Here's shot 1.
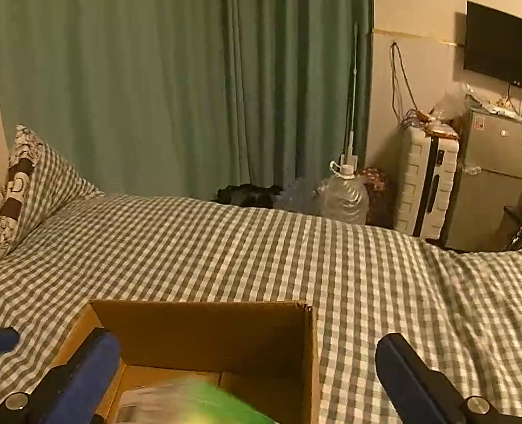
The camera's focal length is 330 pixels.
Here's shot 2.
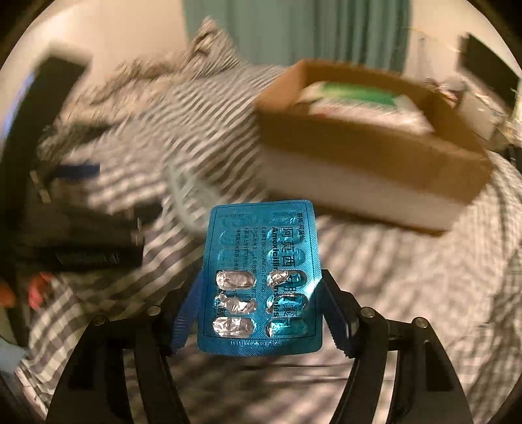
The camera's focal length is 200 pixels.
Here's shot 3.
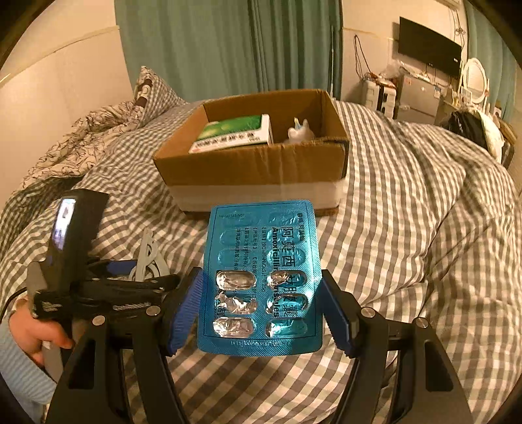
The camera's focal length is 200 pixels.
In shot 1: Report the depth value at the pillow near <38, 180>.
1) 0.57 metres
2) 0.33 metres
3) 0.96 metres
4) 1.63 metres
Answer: 1) 0.57 metres
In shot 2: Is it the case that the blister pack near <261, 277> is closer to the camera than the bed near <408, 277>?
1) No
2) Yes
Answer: 2) Yes
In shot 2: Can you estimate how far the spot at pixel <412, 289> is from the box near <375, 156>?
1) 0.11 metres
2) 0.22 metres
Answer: 1) 0.11 metres
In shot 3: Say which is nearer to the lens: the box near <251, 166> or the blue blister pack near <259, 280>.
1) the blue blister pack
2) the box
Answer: 1) the blue blister pack
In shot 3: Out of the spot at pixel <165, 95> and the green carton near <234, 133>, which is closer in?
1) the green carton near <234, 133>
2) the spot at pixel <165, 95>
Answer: 1) the green carton near <234, 133>
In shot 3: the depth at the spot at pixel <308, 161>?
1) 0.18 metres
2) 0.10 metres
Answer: 1) 0.18 metres
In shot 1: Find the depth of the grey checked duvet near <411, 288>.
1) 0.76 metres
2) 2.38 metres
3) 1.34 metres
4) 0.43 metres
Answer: 4) 0.43 metres
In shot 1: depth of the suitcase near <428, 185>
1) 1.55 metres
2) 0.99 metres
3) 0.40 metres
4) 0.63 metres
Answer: 1) 1.55 metres
